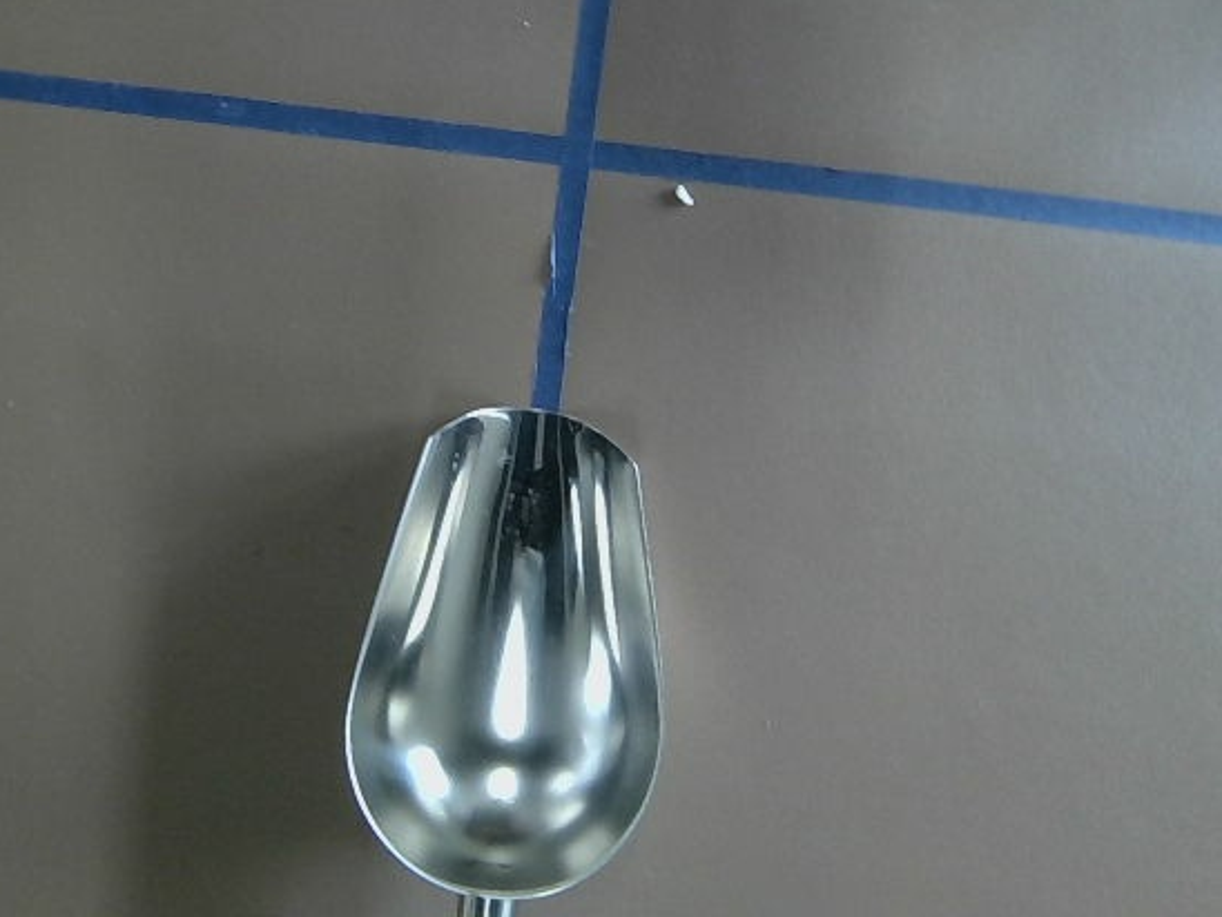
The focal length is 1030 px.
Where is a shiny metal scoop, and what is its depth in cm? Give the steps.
Position in the image: (502, 710)
Opposite edges: (360, 661), (658, 661)
Size in the image = 658 - 360 = 298 px
Actual size: about 9.6 cm
Distance from the camera = focal length * actual size / size in the image = 1030 * 9.6 / 298 = 33.2 cm
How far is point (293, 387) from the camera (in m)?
0.356
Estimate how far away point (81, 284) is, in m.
0.358
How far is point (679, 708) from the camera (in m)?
0.352
